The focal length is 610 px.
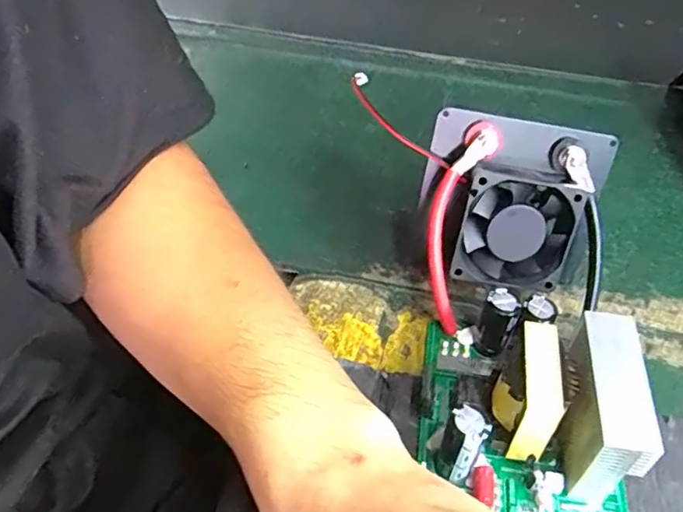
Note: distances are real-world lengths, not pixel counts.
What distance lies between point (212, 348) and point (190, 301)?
1.05 inches

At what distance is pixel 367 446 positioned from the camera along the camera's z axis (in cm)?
21.9

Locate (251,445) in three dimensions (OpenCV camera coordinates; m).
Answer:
(-0.033, 0.069, 0.225)

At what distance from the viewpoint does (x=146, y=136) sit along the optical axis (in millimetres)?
283

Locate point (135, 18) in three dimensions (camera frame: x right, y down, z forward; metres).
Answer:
(-0.082, -0.095, 0.248)

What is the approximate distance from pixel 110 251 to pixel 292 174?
166mm

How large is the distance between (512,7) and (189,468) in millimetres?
1137

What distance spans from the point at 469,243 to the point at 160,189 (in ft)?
0.514

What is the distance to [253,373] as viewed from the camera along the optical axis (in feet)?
0.778

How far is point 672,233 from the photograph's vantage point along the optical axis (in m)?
0.395

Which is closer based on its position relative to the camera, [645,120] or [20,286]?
[20,286]

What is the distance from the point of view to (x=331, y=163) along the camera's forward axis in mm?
433

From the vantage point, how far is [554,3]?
1227 mm

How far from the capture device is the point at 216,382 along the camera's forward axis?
244mm

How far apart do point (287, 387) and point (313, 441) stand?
0.024 meters

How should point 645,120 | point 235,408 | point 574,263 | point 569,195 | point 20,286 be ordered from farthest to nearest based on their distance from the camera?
point 645,120 > point 574,263 > point 569,195 > point 20,286 > point 235,408

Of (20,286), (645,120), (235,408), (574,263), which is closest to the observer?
(235,408)

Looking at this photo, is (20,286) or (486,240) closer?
(20,286)

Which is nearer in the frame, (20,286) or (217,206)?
(20,286)

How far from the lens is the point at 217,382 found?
0.243 meters

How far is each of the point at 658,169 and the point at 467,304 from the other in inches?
8.23

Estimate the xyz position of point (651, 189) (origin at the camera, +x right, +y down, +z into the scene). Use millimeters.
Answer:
(223, -48, 424)

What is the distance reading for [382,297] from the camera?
354mm
